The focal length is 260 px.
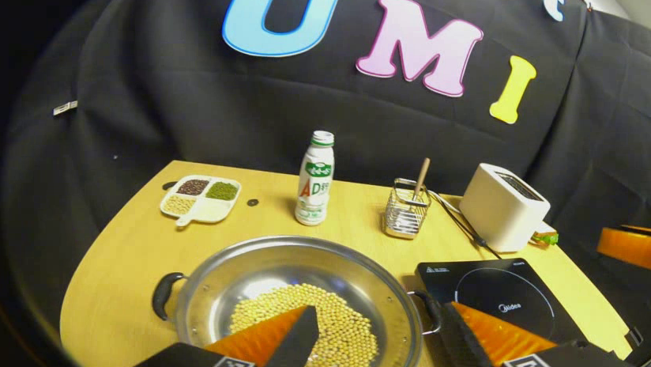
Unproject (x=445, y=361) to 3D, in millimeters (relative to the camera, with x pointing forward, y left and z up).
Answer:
(227, -144, -270)

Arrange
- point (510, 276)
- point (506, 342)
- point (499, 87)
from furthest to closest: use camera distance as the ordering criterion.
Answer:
point (499, 87) > point (510, 276) > point (506, 342)

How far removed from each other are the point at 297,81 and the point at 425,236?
552 mm

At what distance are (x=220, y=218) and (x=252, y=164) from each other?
12.23 inches

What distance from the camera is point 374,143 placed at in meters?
0.749

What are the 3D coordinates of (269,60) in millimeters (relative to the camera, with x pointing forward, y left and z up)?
(585, 163, 363)

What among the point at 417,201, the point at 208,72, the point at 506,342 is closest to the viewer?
the point at 506,342

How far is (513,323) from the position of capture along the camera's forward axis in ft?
0.744

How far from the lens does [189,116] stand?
0.613 metres

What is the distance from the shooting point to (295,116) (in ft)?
2.247

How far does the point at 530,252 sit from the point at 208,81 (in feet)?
3.196

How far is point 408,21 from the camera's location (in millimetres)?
543

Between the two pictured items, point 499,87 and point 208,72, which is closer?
point 208,72

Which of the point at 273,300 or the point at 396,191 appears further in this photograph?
the point at 396,191

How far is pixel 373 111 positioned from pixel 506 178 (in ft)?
1.398

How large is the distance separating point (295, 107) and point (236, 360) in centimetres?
67.8

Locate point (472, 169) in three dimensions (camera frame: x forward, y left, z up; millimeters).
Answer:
(814, -537, 64)

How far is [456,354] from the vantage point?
0.288 feet

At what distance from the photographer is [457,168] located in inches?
31.74

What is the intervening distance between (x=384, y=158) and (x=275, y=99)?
15.32 inches

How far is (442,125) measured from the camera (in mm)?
725

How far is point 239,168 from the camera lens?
72.7cm
